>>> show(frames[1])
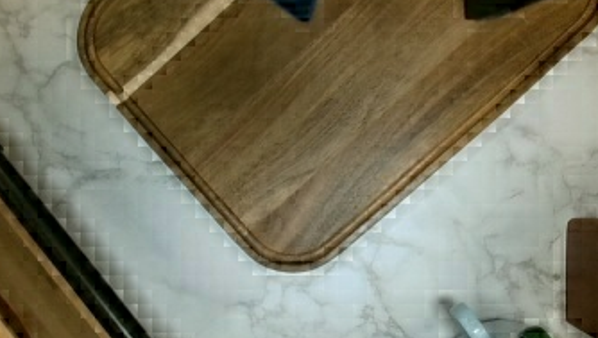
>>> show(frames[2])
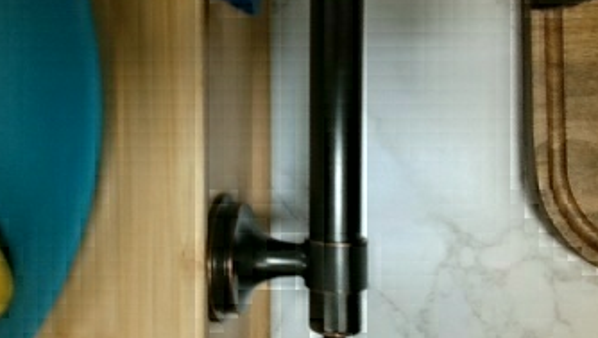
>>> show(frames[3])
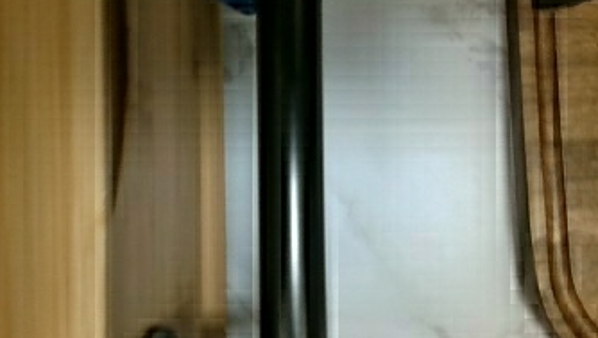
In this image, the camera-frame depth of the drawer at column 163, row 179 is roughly 0.187 meters.
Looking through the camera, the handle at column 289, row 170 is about 0.168 meters away.
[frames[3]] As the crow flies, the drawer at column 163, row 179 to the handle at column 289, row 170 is 0.047 meters.
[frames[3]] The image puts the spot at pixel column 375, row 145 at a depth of 0.255 meters.
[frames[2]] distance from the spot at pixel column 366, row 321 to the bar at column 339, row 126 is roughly 0.138 meters
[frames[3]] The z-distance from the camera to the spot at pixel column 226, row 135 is 0.257 meters.
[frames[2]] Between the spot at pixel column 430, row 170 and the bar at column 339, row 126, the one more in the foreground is the bar at column 339, row 126.
